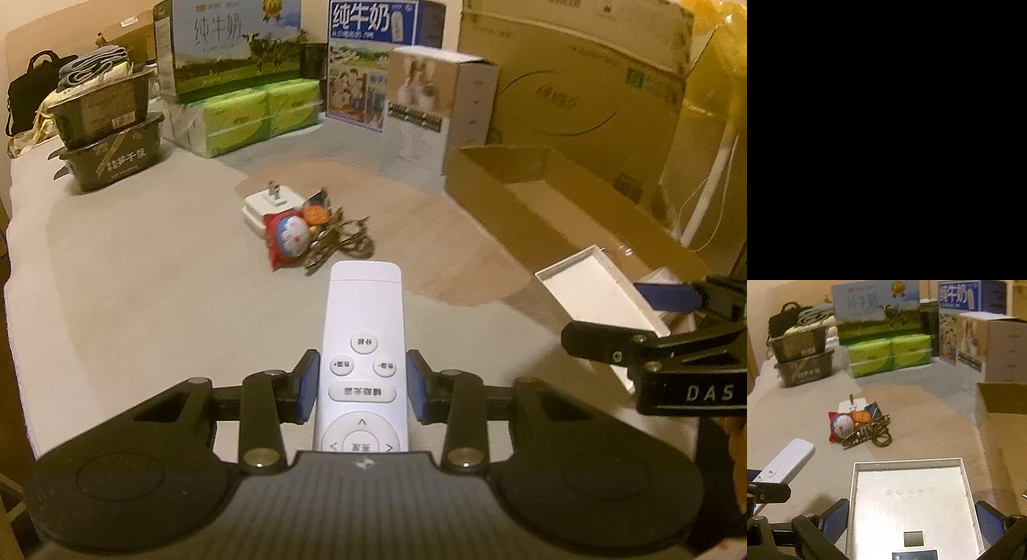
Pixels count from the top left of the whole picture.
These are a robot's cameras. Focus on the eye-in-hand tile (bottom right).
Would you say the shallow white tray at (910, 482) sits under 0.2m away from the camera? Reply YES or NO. YES
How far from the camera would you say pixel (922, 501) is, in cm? approx. 13.4cm
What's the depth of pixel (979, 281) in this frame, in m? approx. 0.462m
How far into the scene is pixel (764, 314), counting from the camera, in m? approx. 1.463m
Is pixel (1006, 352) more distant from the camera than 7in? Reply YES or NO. YES
